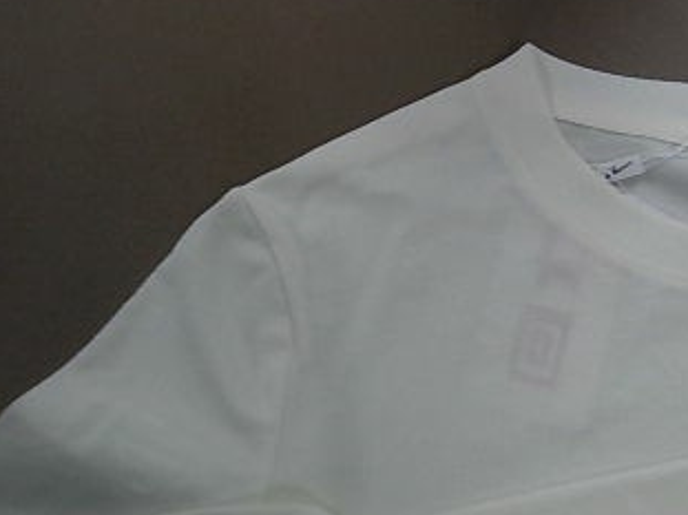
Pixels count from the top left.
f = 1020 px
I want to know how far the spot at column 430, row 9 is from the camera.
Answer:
42 centimeters
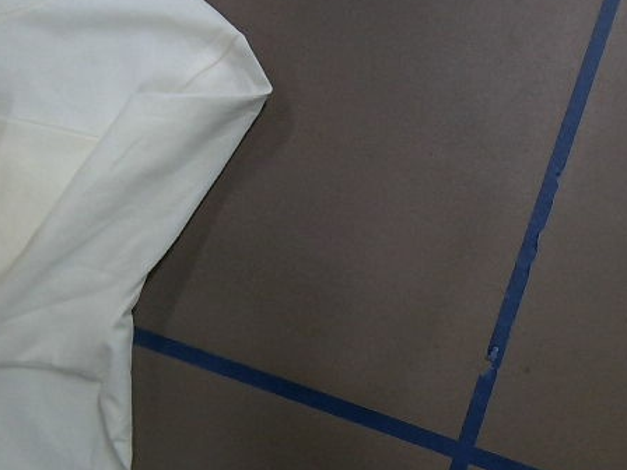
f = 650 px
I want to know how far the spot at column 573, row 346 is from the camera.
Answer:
37 centimeters
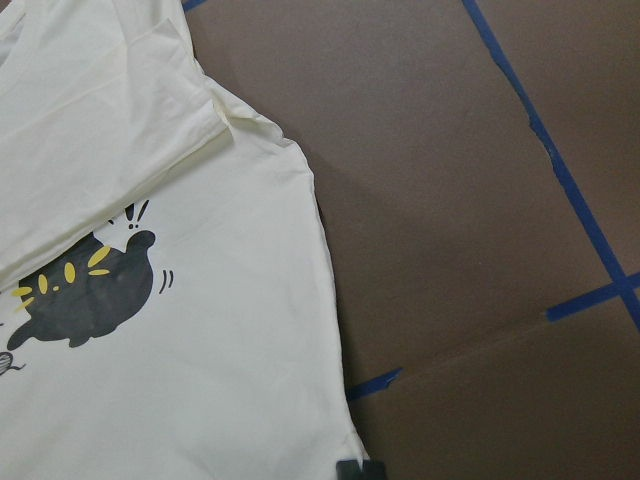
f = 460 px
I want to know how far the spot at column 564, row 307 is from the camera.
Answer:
34 centimeters
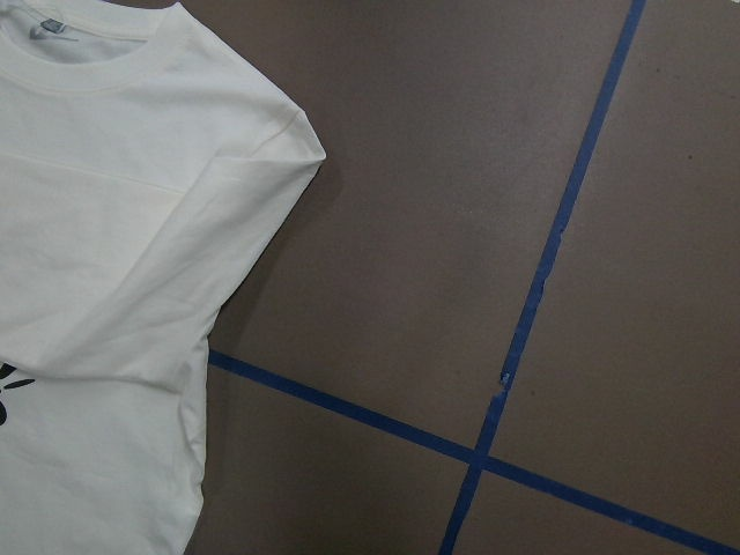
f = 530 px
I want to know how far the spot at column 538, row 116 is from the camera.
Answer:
41 centimeters
